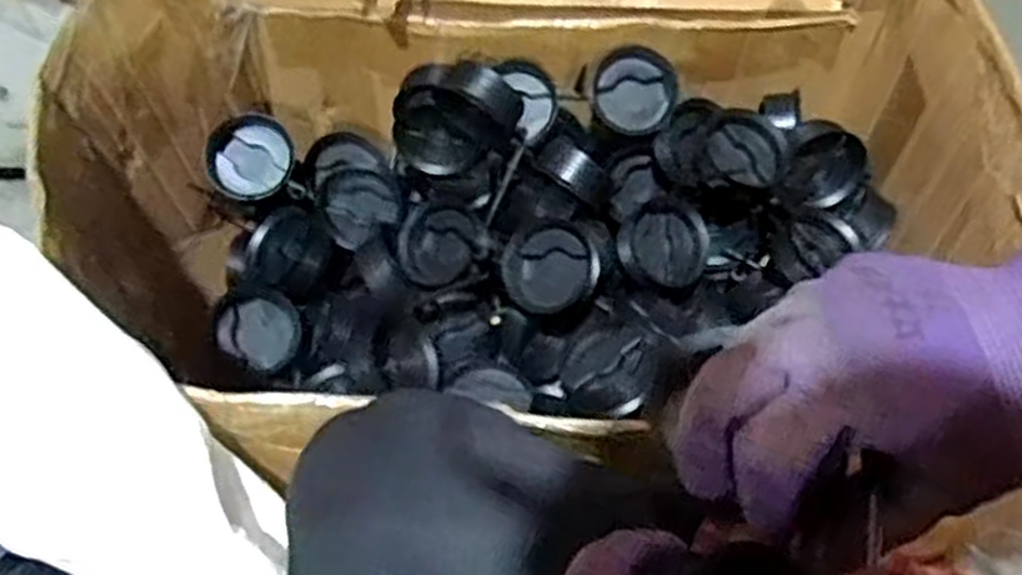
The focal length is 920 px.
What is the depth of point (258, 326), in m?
0.760
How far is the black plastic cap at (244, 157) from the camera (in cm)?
80.3
